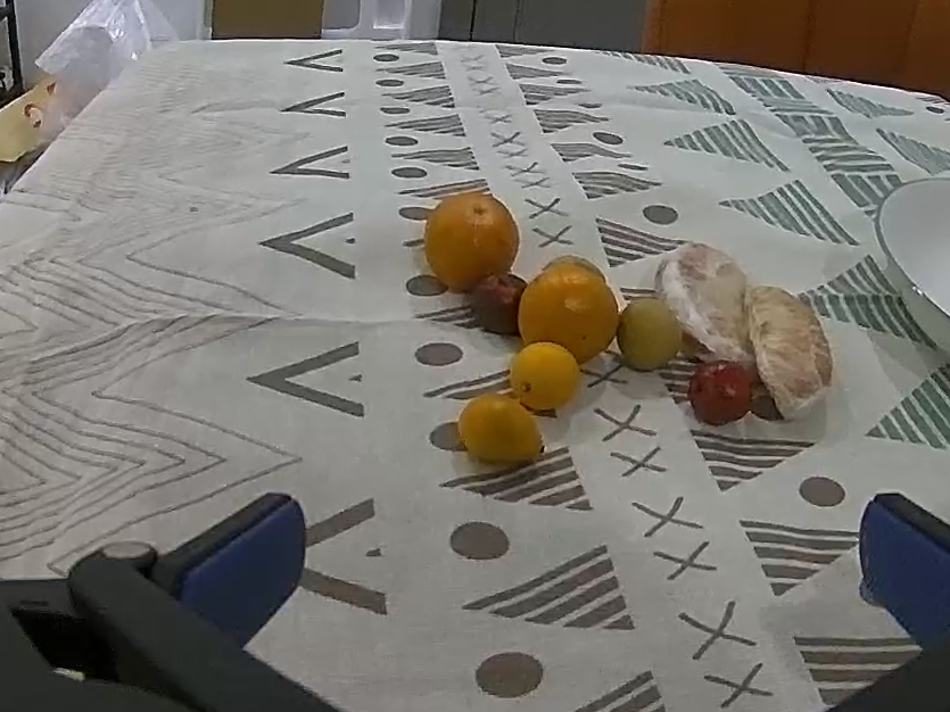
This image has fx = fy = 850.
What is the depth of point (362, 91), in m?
0.516
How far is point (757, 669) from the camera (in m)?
0.224
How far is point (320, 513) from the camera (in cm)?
24.7
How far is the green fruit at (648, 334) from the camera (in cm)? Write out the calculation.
Actual size ~ 2.9 cm
Endpoints: (639, 297), (657, 369)
Size in pixels = sqrt((657 - 639)**2 + (369 - 297)**2) = 74 px
Depth = focal length * actual size / size in pixels = 850 * 2.9 / 74 = 33.3 cm
